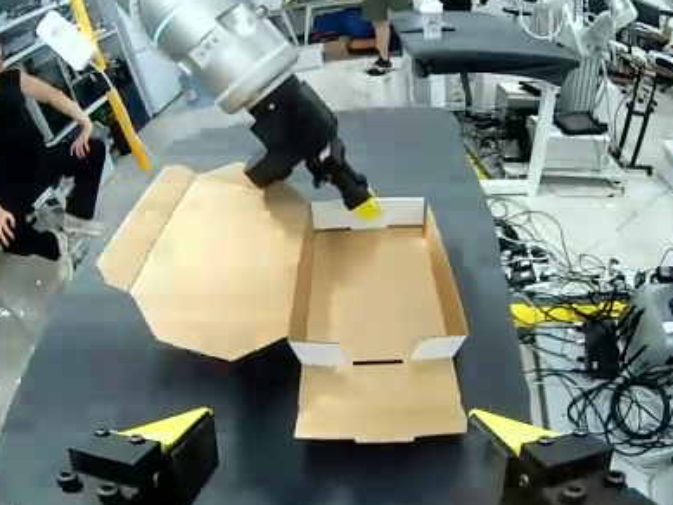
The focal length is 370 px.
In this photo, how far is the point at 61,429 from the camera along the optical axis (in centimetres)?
32.1

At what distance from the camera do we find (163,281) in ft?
0.941

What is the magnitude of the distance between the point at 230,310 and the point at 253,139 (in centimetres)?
55.9

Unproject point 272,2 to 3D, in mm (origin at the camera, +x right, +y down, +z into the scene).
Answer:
(-768, -3028, 3604)

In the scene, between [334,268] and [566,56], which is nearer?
[334,268]

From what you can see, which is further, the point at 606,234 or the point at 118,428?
the point at 606,234

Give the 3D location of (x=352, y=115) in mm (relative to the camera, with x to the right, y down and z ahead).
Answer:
(33, -304, 766)

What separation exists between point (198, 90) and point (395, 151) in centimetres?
353.9

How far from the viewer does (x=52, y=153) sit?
1.323 meters

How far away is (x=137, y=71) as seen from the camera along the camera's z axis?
324.3cm

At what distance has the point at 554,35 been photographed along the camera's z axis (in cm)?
150.8

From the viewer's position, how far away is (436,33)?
49.62 inches

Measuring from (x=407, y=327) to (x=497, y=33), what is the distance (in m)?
1.617

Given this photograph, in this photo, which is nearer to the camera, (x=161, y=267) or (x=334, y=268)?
(x=161, y=267)

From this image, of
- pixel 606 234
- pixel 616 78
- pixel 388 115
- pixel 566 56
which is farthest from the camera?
pixel 616 78

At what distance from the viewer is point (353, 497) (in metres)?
0.252

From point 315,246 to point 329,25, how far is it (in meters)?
4.292

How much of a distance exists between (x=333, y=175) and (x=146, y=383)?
0.314 metres

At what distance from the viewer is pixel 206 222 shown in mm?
342

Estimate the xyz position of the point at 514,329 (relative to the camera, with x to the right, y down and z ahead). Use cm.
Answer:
(18.6, 7.8, 34.3)

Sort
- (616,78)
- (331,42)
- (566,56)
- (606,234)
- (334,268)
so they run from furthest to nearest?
(331,42) → (616,78) → (606,234) → (566,56) → (334,268)

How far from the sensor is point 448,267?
1.150ft

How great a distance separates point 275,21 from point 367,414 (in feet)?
14.953
